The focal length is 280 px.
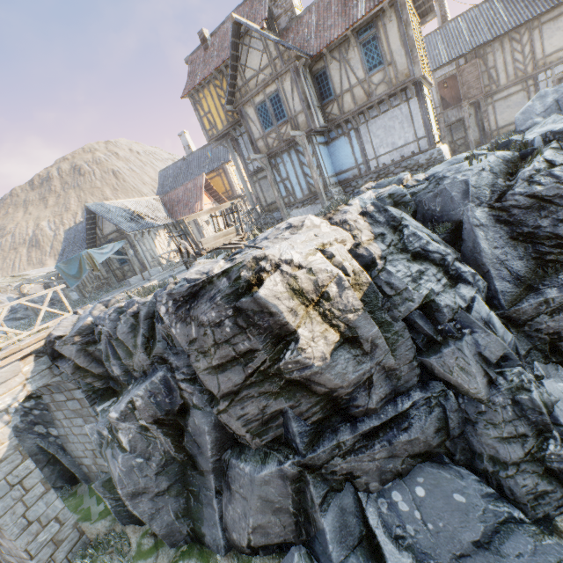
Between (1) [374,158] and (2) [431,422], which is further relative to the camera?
(1) [374,158]

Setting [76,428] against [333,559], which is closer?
[333,559]

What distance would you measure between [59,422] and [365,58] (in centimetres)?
1965

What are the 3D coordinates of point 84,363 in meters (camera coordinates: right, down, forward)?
(-5.76, 2.40, 8.21)

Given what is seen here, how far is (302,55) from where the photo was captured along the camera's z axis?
12750 mm

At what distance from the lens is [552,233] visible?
295 inches

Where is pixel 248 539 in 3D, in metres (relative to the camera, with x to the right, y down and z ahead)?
(-0.79, 6.17, 6.72)

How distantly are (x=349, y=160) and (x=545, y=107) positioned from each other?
7844 mm

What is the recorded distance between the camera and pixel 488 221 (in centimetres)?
771

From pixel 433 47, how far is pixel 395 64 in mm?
12239

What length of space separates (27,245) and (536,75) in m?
101

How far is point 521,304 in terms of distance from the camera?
7012mm

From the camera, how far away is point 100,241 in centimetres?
2230

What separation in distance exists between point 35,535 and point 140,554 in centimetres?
280

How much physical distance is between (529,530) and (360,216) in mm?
7520

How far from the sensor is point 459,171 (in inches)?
330

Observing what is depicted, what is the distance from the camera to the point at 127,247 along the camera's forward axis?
2094 cm

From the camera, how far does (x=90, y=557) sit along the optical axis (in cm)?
809

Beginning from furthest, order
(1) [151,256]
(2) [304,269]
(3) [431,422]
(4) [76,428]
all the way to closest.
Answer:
1. (1) [151,256]
2. (4) [76,428]
3. (3) [431,422]
4. (2) [304,269]

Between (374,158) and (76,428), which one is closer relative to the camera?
(76,428)

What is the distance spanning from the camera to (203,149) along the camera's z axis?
29.7 metres

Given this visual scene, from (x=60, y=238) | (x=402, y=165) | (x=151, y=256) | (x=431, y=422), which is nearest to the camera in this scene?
(x=431, y=422)

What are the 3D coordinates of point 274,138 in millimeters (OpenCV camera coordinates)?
(-355, -7685, 15133)
